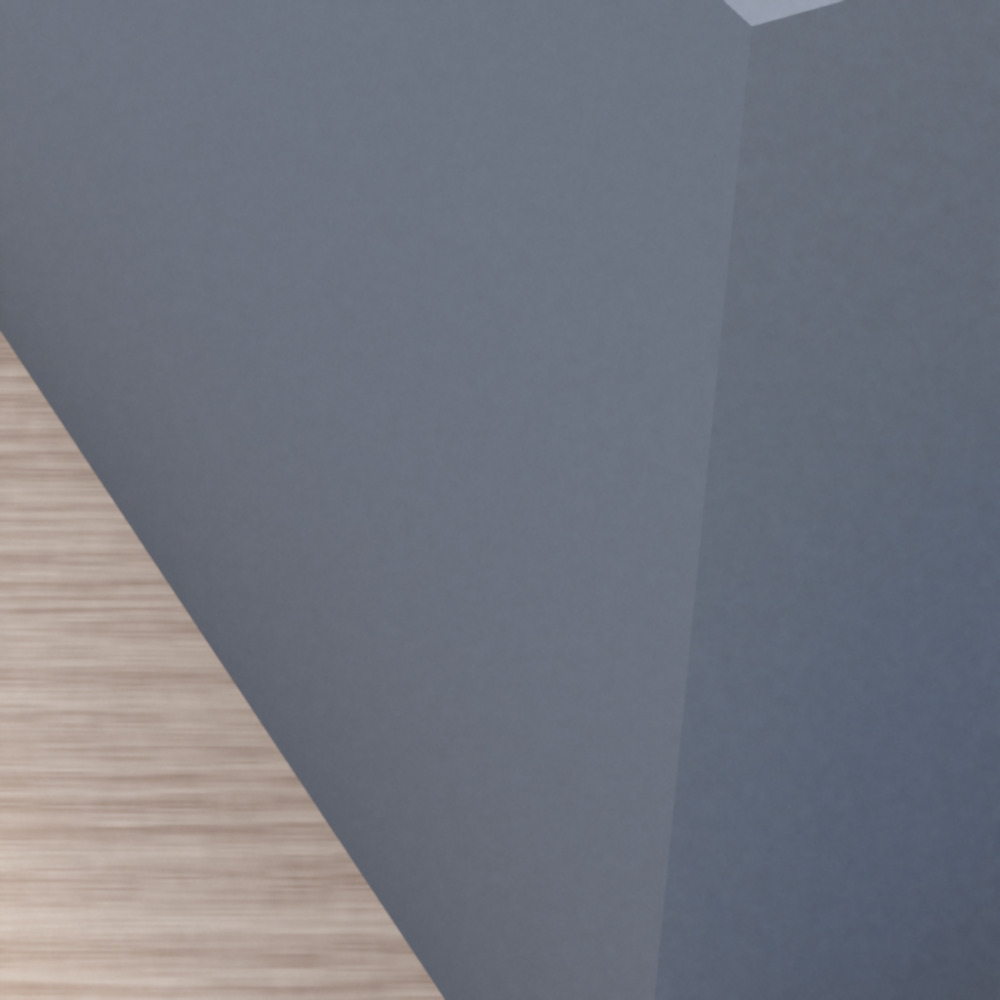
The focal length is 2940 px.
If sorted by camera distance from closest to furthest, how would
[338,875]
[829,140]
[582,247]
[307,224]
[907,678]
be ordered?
[829,140] → [582,247] → [907,678] → [307,224] → [338,875]

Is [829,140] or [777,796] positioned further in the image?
[777,796]

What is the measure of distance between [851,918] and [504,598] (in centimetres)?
6.7

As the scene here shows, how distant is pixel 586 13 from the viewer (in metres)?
0.330

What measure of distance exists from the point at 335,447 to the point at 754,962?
4.04 inches

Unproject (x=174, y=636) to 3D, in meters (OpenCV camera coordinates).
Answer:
(-0.060, 0.025, 0.544)

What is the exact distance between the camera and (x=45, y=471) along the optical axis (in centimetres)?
57.8

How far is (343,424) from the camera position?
0.442m

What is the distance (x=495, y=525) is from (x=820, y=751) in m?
0.054

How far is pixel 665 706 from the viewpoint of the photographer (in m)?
0.368

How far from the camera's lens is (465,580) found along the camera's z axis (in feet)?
1.366

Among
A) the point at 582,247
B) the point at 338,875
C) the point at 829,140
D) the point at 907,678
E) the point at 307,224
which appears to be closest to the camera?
the point at 829,140

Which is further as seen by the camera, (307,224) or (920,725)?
(307,224)

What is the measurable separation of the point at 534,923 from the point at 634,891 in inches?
1.63

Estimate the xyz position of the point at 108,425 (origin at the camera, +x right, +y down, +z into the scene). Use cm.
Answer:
(-7.4, -1.4, 55.8)

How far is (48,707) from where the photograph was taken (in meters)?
0.530

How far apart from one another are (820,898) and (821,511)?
0.248 ft

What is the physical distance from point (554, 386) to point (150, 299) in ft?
0.518

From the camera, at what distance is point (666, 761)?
373mm

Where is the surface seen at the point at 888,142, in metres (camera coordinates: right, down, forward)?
(0.042, -0.039, 0.319)

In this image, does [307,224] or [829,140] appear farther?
[307,224]

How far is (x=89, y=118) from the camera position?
0.510m

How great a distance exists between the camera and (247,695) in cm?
53.0
